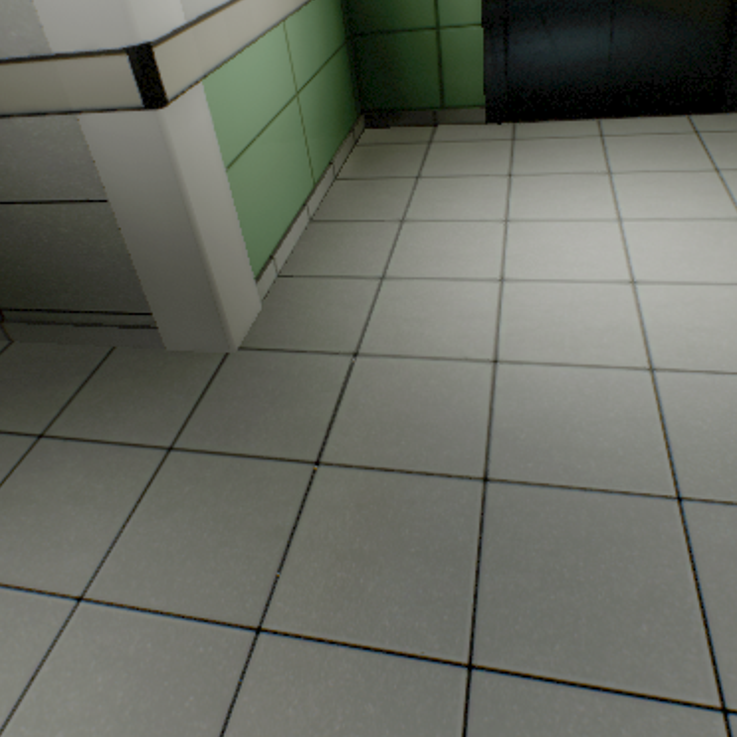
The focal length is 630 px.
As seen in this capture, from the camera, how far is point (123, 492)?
2.01 m

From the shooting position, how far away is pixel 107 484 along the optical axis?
6.69 ft

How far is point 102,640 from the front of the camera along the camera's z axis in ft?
5.48

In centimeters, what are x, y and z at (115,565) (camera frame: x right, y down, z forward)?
(-69, 51, 182)

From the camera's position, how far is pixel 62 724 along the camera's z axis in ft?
5.06

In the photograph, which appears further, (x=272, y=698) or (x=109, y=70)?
(x=109, y=70)

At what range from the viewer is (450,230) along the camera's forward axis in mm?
2928

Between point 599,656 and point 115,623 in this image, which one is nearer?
point 599,656

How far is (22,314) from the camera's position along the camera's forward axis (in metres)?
2.59

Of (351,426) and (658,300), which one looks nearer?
(351,426)

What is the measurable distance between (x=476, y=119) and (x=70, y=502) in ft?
10.4

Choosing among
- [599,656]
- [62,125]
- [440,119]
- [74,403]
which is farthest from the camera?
[440,119]

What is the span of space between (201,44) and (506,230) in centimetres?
156

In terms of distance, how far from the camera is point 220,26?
2065mm

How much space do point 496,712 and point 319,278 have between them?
1780mm

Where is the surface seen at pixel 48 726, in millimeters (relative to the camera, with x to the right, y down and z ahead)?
(-708, 768, 1545)

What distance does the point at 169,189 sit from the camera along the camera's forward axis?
6.53 feet

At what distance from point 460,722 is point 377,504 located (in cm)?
56

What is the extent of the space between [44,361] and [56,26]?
4.40 feet

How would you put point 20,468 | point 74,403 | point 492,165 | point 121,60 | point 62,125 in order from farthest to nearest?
point 492,165 → point 74,403 → point 20,468 → point 62,125 → point 121,60

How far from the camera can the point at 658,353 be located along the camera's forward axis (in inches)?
84.9

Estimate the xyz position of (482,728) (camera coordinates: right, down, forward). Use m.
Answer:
(0.23, 0.71, 1.43)

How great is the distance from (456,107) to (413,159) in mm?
599
